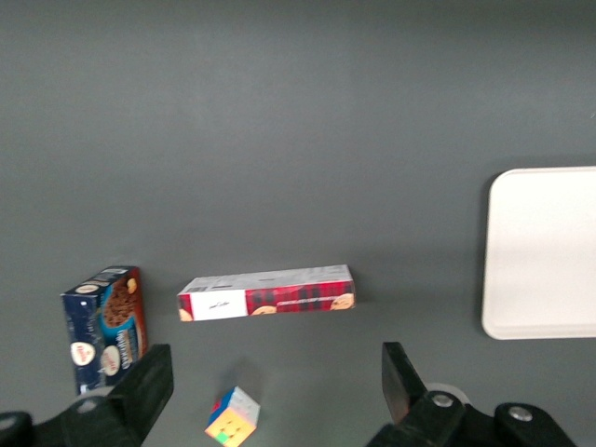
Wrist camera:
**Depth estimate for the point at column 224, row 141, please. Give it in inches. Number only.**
20.8

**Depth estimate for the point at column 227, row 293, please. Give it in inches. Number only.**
18.9

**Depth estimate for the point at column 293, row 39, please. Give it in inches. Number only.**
19.7

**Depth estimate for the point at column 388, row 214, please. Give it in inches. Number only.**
21.5

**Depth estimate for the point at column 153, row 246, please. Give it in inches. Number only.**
22.1

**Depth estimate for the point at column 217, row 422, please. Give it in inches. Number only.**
21.3

